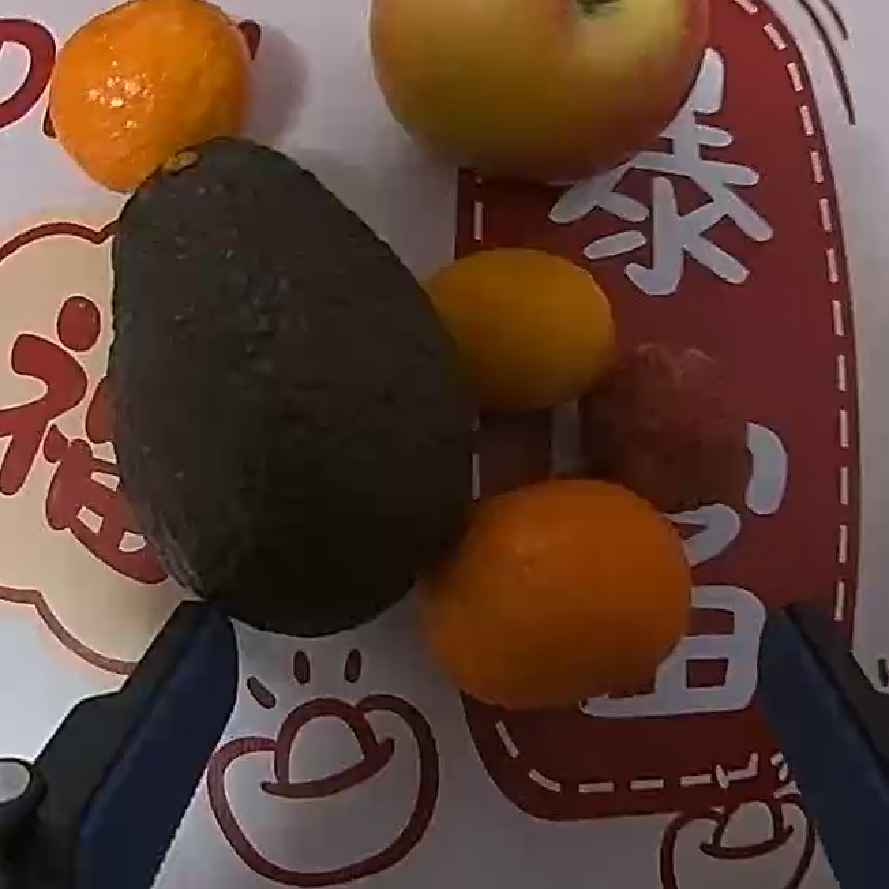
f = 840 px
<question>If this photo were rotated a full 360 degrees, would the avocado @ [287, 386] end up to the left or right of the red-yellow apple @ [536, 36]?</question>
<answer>left</answer>
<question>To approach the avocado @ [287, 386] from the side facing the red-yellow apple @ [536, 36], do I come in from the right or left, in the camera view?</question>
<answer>right</answer>
